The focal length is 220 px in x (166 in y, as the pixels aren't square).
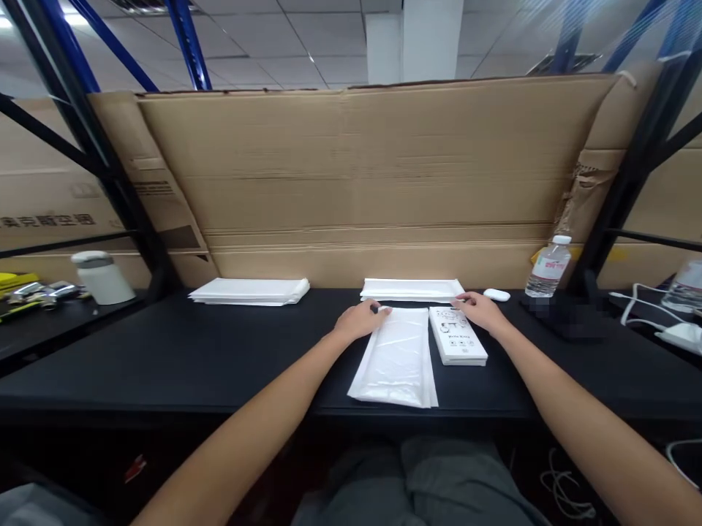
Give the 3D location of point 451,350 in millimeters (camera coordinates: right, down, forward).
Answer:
(162, 186, 347)

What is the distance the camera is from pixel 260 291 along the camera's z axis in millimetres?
612

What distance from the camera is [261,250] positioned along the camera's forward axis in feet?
2.135

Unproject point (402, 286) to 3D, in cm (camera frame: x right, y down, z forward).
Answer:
(13.6, 8.1, 58.1)

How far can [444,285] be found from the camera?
567mm

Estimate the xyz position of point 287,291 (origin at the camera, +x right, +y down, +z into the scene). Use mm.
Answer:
(-157, 93, 604)

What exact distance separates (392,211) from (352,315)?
1.093 ft

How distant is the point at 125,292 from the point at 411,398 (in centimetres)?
79.9

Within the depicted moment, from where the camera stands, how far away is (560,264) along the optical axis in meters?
0.469

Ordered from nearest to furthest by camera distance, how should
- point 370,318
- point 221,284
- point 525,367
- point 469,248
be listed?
point 525,367 → point 370,318 → point 469,248 → point 221,284

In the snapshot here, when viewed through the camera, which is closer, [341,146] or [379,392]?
[379,392]

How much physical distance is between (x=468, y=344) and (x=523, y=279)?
1.203 feet

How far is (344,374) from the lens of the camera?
0.338m

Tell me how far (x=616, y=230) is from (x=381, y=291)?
594 mm

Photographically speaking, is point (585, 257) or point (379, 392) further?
point (585, 257)

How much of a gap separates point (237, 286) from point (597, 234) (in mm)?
916

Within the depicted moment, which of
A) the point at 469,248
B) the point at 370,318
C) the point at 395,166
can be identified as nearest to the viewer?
the point at 370,318

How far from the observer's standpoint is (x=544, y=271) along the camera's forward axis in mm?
484

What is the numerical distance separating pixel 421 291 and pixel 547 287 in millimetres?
321

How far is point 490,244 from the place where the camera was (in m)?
0.540

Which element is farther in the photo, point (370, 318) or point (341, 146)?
point (341, 146)

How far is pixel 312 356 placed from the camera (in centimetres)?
34.7

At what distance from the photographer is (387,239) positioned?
57.7 cm
